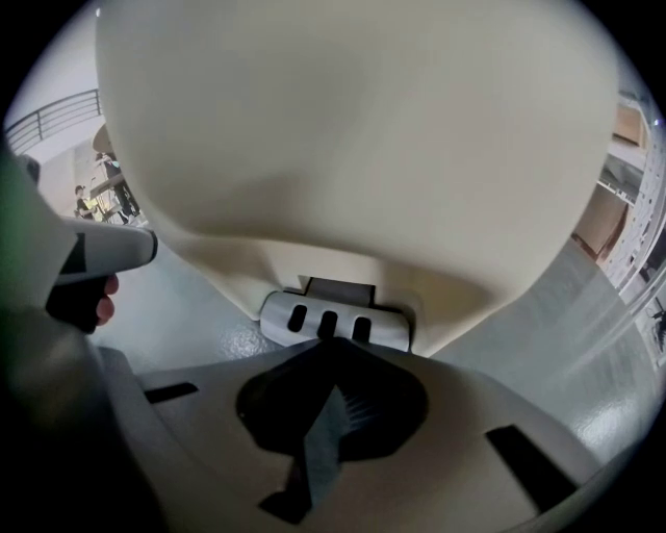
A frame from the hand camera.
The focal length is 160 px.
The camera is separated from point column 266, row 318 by 0.123 metres.
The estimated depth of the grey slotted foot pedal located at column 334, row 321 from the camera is 0.118 metres.
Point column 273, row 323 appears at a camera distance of 0.121 metres.
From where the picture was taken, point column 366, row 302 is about 0.124 metres away.
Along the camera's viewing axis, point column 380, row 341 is 0.112 metres out.
